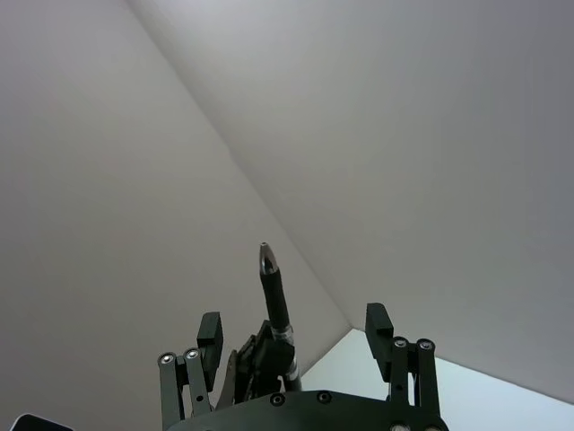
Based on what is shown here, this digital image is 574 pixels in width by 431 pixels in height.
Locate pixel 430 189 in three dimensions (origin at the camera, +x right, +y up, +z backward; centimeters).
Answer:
(16.7, 3.0, -40.2)

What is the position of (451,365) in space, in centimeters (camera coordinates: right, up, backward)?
(28.5, -25.6, -59.8)

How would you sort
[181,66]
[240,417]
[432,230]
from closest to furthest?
[240,417] < [432,230] < [181,66]

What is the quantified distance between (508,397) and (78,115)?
0.925 m

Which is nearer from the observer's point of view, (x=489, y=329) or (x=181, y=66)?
(x=489, y=329)

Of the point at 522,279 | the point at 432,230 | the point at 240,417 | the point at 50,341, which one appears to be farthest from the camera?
the point at 50,341

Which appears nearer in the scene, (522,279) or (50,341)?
(522,279)

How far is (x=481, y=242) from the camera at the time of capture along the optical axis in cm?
38.7

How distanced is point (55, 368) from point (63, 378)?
0.025 meters

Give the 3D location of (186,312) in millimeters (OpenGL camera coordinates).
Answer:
(-219, -215, -786)

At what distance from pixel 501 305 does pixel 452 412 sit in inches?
8.33

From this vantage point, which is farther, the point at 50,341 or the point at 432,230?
the point at 50,341

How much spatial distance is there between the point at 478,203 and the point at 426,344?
0.837 feet

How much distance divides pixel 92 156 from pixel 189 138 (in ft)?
0.693

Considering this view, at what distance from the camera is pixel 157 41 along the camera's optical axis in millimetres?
822

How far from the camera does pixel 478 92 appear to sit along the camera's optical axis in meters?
0.290

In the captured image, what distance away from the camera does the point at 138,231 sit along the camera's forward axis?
0.769m

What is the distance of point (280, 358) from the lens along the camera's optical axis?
219 mm

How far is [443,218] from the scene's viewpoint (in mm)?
412

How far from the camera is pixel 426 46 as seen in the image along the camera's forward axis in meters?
0.302

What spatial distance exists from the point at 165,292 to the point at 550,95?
738 mm

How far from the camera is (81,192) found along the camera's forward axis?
2.413 feet

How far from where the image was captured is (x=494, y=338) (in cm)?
47.0
